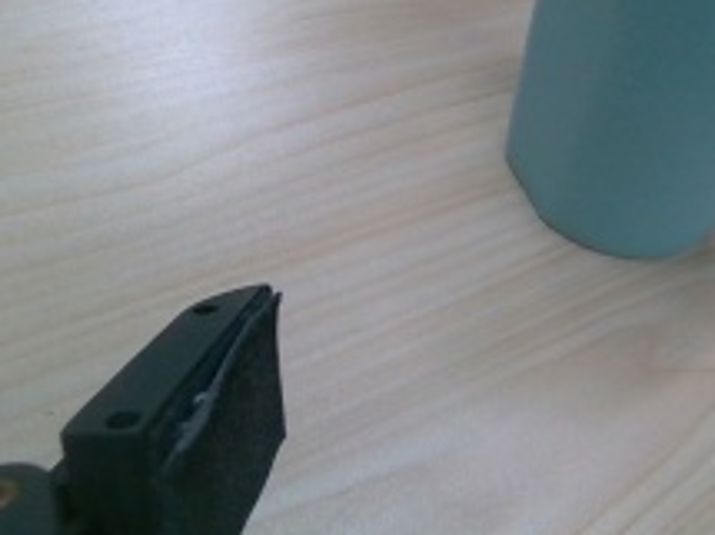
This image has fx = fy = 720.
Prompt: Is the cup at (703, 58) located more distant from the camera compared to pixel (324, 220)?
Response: Nope.

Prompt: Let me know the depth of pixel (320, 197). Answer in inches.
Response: About 8.1 in from the camera.

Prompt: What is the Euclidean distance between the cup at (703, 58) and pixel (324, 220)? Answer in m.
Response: Roughly 0.104 m.

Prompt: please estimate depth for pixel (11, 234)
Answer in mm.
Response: Close to 186 mm.

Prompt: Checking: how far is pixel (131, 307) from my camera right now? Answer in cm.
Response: Roughly 17.7 cm from the viewpoint.

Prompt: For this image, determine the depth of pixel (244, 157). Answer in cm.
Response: Around 21.1 cm.

